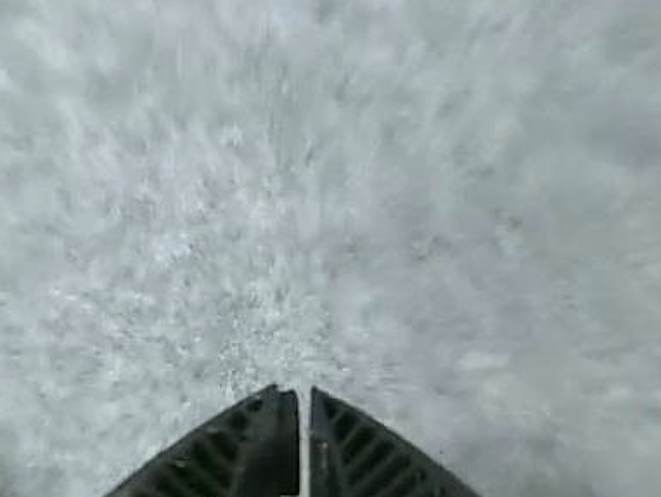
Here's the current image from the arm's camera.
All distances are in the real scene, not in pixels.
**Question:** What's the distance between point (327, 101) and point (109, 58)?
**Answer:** It's about 4.7 cm.

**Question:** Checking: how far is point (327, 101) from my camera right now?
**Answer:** 17.6 cm from the camera.

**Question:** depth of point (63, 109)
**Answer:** Approximately 17.1 cm.

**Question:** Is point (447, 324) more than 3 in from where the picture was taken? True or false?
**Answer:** True

